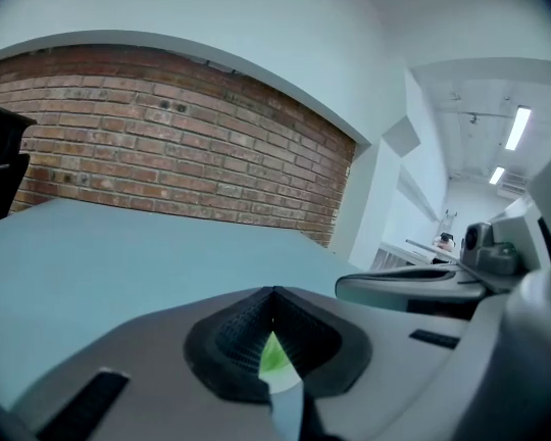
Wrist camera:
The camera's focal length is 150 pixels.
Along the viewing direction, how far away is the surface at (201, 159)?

55.8 cm.

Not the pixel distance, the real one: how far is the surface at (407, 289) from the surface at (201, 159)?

67.9 cm.

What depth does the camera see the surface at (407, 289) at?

7.4 cm.

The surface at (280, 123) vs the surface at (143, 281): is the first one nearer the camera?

No.

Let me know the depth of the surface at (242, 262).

39.6 cm.

